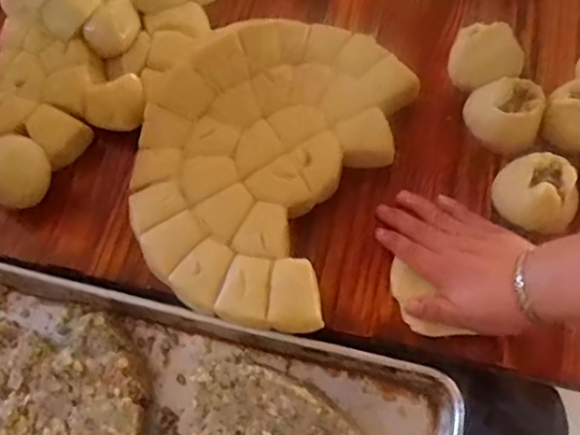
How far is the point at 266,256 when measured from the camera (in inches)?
21.29

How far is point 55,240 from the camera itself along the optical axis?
2.043 feet

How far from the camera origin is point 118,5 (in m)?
0.676

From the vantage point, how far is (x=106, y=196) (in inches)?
25.51

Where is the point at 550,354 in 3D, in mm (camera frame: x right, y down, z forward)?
(240, 126, 540)

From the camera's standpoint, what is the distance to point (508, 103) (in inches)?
22.88

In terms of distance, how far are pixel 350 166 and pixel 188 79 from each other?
190 mm

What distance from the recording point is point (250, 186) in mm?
576

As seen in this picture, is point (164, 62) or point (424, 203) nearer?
point (424, 203)

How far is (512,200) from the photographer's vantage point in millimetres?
553

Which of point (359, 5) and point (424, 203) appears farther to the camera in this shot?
point (359, 5)

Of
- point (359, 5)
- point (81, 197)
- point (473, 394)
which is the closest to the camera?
point (473, 394)

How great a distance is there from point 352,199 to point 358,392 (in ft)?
0.636

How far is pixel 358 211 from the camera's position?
60.8 centimetres

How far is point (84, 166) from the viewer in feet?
2.170

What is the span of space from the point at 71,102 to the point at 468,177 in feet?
1.425

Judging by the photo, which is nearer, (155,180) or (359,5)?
(155,180)

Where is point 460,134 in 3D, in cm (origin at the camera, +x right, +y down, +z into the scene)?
(18.4, -8.9, 63.0)

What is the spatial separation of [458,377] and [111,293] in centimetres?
35.3

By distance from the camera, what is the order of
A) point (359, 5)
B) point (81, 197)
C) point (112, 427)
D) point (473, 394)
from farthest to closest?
point (359, 5), point (81, 197), point (473, 394), point (112, 427)

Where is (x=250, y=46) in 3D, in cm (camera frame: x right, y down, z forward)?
(-4.1, -18.0, 61.5)

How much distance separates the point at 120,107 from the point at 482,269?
1.334 feet

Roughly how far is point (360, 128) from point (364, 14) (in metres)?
0.217
